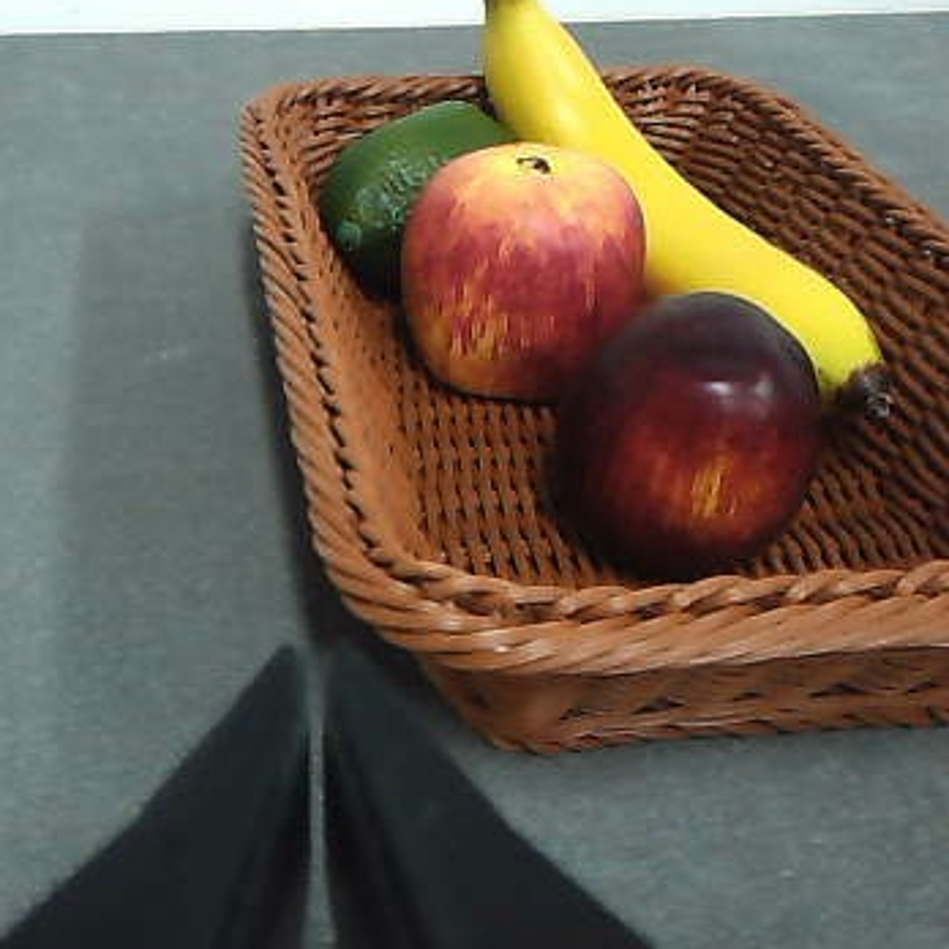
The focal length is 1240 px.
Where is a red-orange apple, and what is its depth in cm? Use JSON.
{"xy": [524, 233], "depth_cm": 33.1}
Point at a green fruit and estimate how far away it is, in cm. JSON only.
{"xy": [380, 175], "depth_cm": 39.8}
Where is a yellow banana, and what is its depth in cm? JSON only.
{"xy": [544, 80], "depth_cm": 41.4}
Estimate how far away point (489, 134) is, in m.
0.41
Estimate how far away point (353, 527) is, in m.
0.23
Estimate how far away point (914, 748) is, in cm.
27.3
